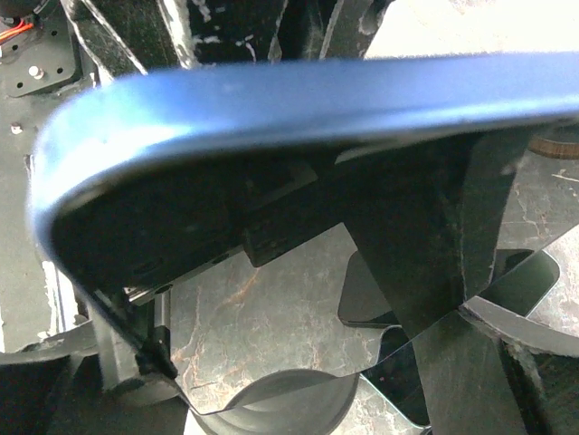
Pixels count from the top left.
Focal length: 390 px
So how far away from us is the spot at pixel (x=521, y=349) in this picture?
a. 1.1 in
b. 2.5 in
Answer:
b
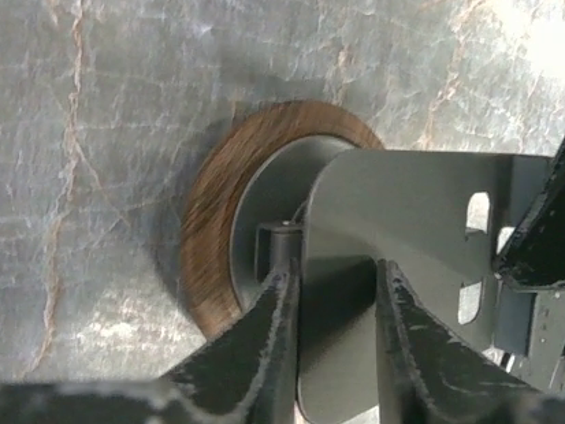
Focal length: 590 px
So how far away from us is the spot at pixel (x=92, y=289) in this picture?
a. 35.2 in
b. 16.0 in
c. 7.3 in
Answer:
c
